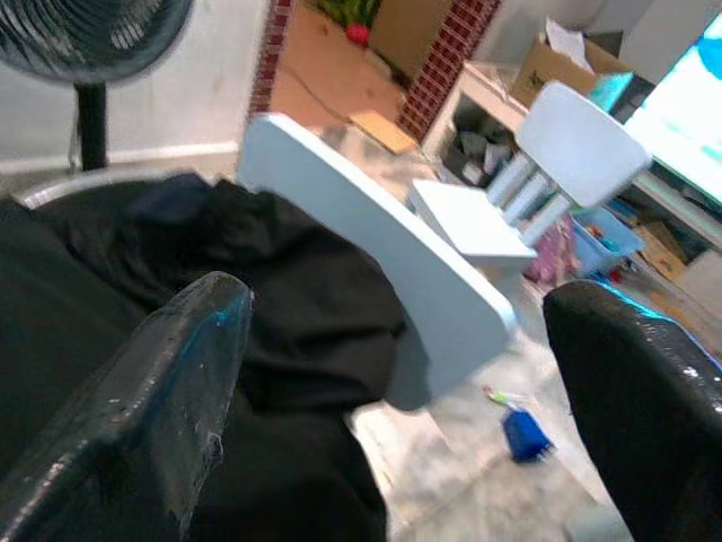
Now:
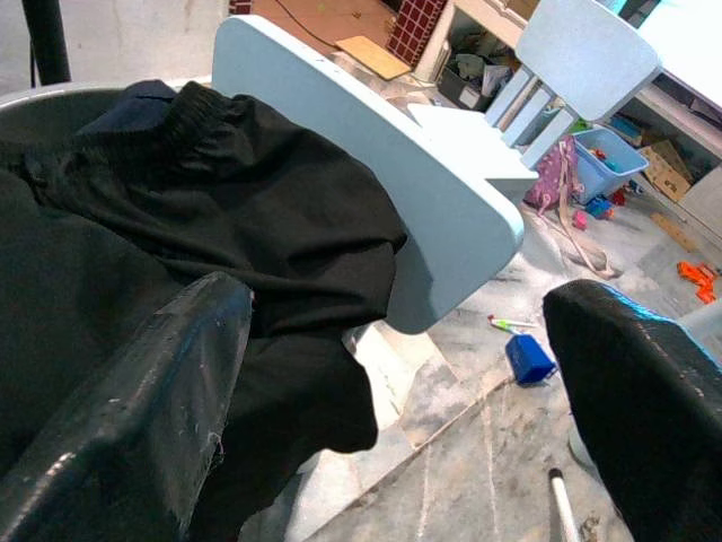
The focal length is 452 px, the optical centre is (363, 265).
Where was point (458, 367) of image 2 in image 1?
[454, 440]
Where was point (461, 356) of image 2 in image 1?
[457, 429]
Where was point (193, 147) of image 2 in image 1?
[218, 235]
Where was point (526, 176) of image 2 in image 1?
[524, 254]
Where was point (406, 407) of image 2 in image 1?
[400, 479]
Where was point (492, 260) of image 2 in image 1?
[485, 347]
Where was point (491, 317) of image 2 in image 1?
[487, 390]
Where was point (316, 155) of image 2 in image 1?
[327, 246]
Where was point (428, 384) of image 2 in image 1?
[422, 456]
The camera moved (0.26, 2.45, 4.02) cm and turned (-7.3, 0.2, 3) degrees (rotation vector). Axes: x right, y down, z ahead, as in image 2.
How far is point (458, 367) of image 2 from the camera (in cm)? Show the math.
Same point in image 1: (454, 440)
Lens distortion: small
With the camera's turn undone = (454, 440) rotated by (7.3, -0.2, -3) degrees = (456, 372)
Disparity in y = 372 − 367 = 5 px, too small to triangulate
Depth ≈ 112.3 cm
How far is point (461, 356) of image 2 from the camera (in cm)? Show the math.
Same point in image 1: (457, 429)
Lens distortion: small
With the camera's turn undone = (457, 429) rotated by (7.3, -0.2, -3) degrees = (459, 361)
Disparity in y = 361 − 356 = 5 px, too small to triangulate
Depth ≈ 114.5 cm
